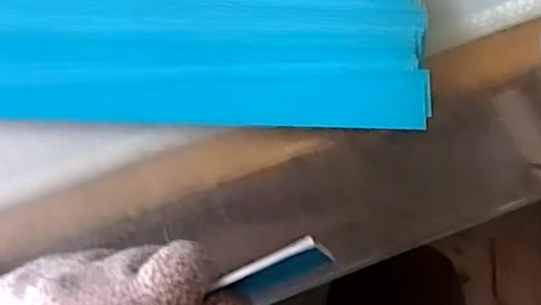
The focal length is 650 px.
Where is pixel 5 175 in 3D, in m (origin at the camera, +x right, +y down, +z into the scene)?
(-0.138, 0.012, 0.343)

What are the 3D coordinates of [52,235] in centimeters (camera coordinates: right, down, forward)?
(-10.7, 4.1, 32.6)

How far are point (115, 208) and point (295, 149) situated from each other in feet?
0.318

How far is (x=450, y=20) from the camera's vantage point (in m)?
0.371

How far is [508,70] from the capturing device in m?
0.354

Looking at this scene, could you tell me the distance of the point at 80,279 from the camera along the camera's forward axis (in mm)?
231

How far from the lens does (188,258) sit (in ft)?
0.785

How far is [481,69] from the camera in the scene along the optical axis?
35.6 centimetres

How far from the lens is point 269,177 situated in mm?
339

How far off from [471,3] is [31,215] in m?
0.268

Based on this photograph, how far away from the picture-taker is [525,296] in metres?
1.070

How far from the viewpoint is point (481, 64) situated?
1.172 ft

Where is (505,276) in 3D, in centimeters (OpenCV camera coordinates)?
(38.3, 20.1, 108.1)

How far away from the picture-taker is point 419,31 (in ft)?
1.155
